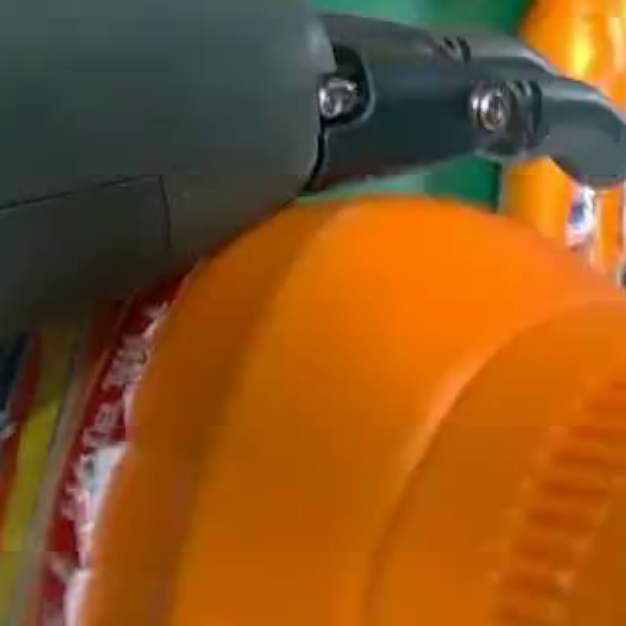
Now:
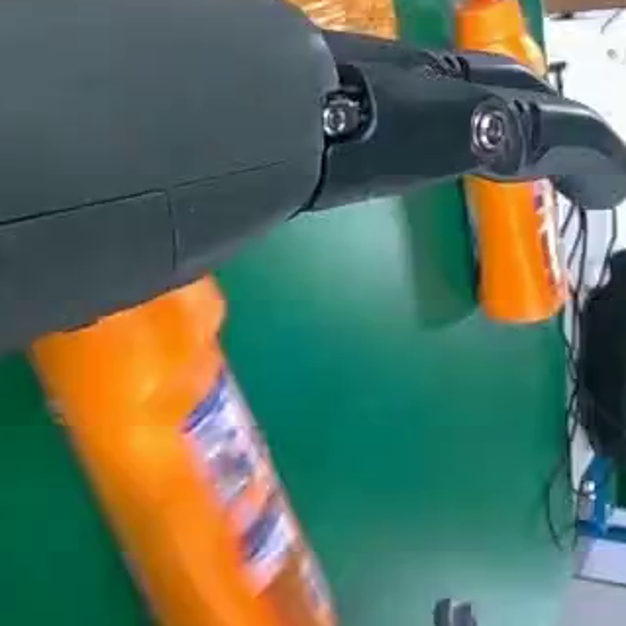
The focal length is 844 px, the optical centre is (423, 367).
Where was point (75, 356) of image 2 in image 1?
hidden
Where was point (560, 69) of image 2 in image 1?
out of view
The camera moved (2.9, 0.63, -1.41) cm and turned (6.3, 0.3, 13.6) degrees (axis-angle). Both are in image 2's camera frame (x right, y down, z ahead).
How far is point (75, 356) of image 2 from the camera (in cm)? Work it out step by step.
Same point in image 1: hidden, so can't triangulate
Depth ≈ 32.0 cm
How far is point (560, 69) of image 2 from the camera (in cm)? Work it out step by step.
Same point in image 1: out of view, so can't triangulate
Depth ≈ 82.6 cm
